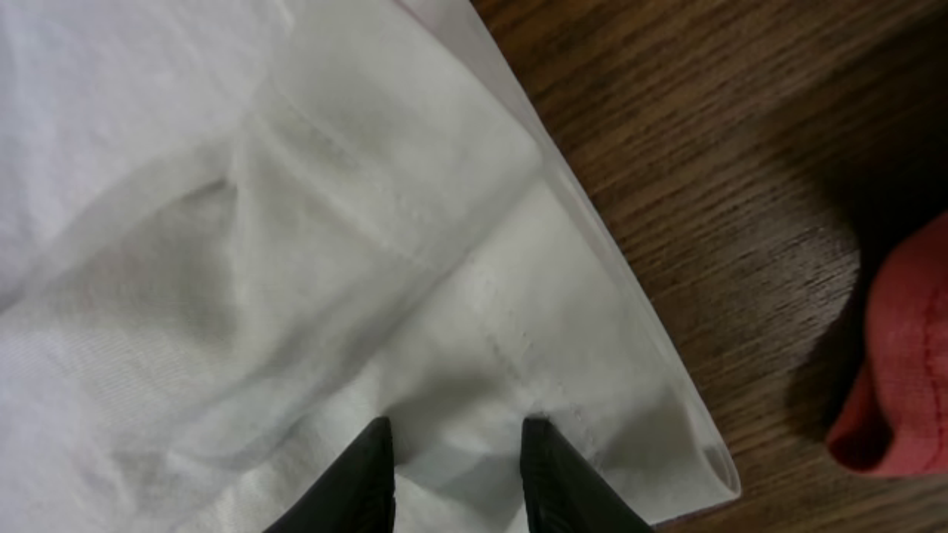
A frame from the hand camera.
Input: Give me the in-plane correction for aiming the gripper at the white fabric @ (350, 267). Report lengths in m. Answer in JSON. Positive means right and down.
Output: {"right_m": -0.022, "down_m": -0.034}
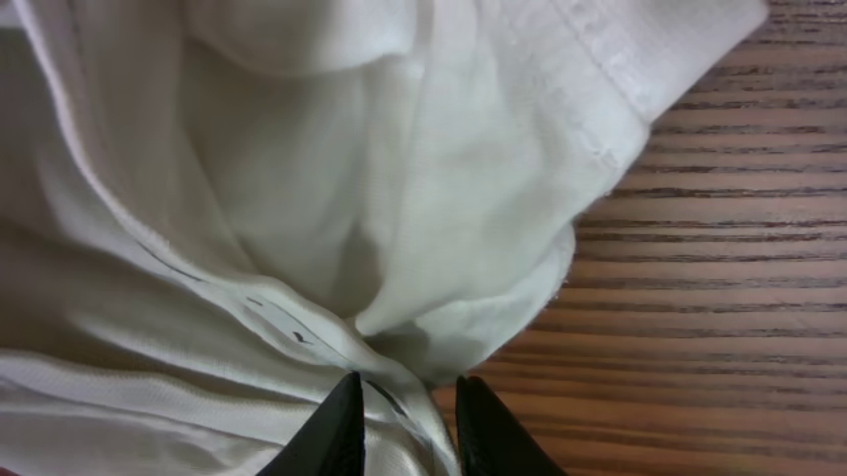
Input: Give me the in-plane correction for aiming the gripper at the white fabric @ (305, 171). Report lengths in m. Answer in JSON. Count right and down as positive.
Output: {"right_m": -0.027, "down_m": -0.043}
